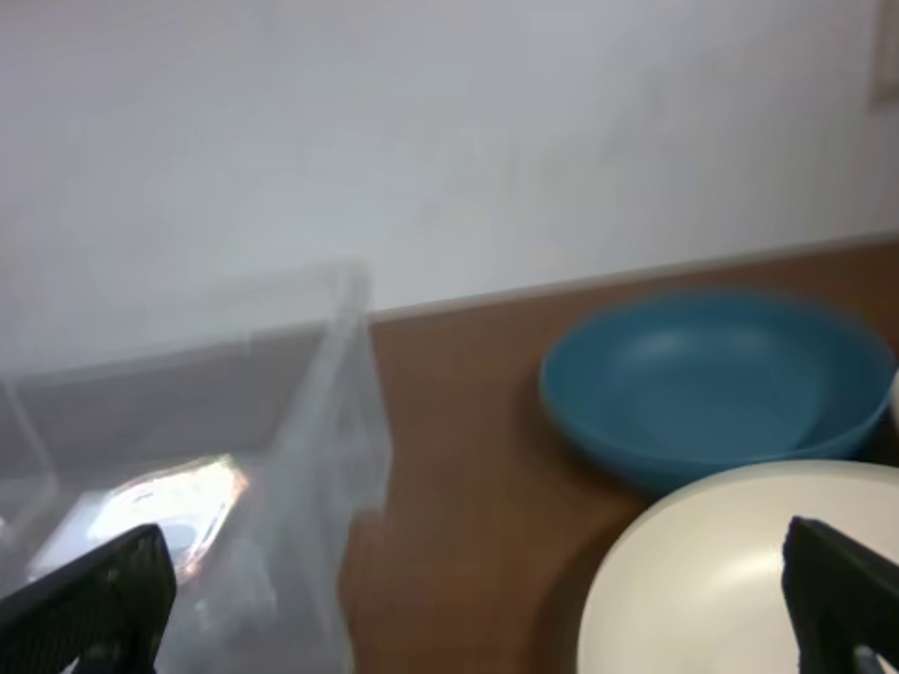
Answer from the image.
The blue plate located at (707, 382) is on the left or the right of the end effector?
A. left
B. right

B

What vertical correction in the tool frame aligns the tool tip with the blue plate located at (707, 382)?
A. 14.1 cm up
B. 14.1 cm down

B

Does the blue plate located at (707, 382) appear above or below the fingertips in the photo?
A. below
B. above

B

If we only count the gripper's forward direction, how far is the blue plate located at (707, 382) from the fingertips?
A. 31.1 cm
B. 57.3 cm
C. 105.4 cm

A

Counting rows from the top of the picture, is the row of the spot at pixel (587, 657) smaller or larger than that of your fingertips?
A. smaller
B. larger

B

